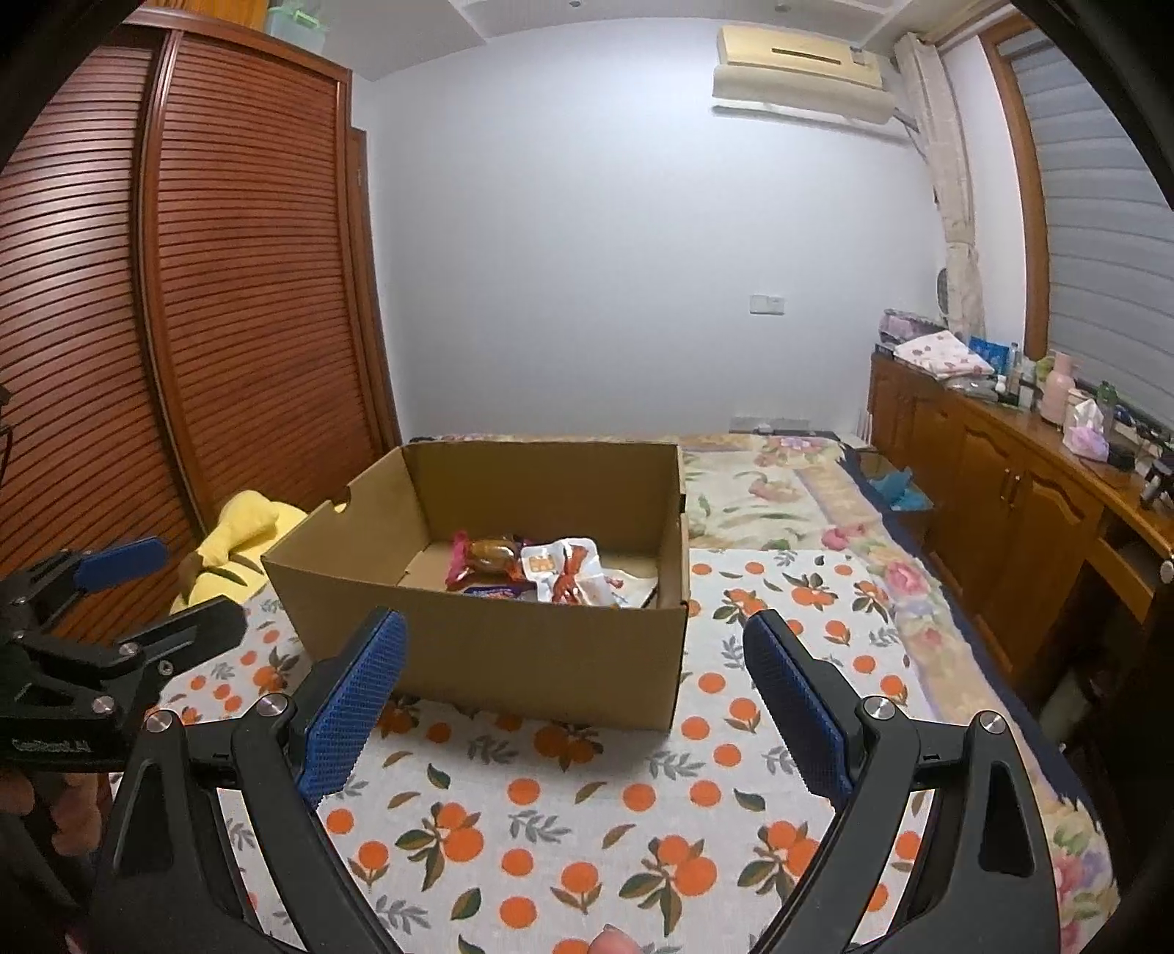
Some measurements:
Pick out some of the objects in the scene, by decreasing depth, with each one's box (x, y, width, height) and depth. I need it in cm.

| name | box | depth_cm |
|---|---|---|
| brown cardboard box | [859, 448, 74, 99] | 179.7 |
| brown wooden cabinet | [869, 361, 35, 106] | 176.6 |
| brown wooden cabinet | [905, 379, 56, 124] | 137.5 |
| yellow plush toy | [172, 490, 134, 123] | 58.2 |
| brown cardboard box | [263, 441, 426, 290] | 44.8 |
| white snack package | [602, 568, 56, 40] | 41.3 |
| white snack package | [522, 538, 94, 68] | 40.1 |
| red snack package | [551, 545, 37, 60] | 37.1 |

